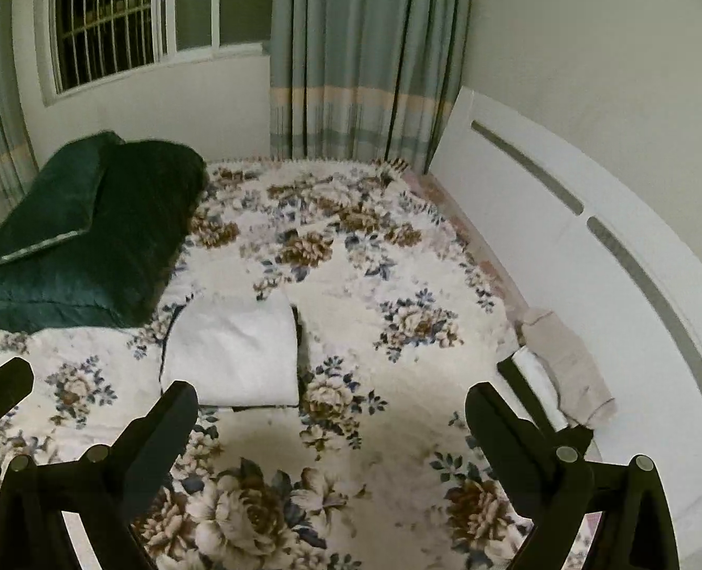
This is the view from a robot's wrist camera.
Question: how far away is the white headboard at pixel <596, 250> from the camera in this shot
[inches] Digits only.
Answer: 26.1

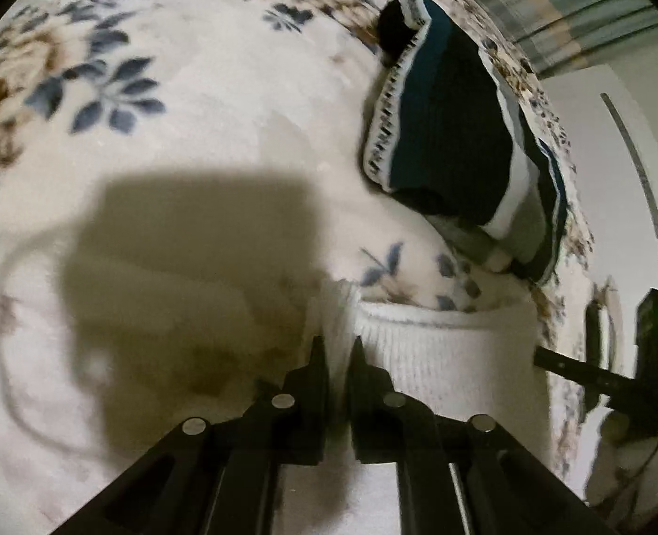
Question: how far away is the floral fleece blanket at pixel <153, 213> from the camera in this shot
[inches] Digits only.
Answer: 4.0

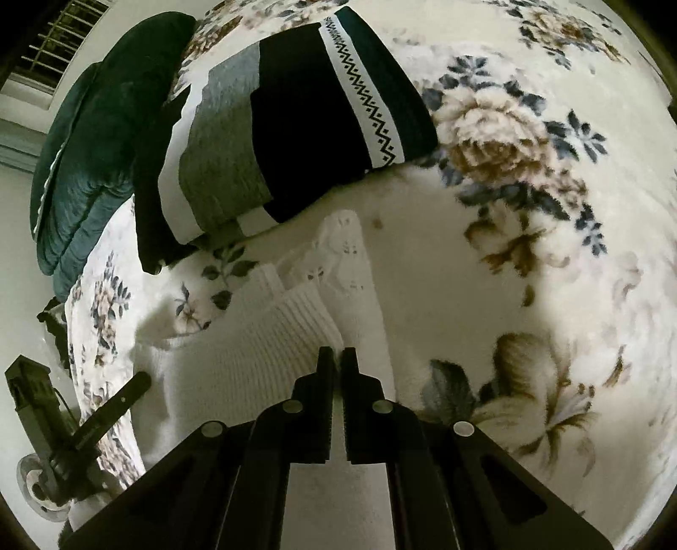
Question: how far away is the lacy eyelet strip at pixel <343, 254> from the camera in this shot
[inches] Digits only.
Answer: 6.0

